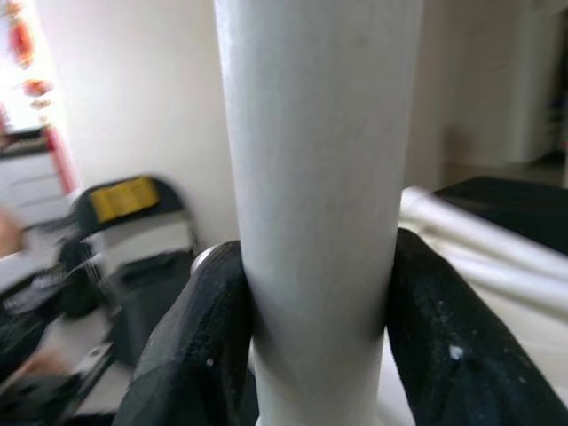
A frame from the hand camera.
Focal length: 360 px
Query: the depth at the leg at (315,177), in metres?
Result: 0.061 m
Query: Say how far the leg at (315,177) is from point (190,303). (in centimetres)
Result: 3.2 cm
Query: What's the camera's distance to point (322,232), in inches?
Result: 2.5 in
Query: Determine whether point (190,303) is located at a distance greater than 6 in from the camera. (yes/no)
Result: no
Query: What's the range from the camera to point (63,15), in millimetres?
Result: 785 mm
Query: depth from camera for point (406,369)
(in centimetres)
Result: 7.2 cm
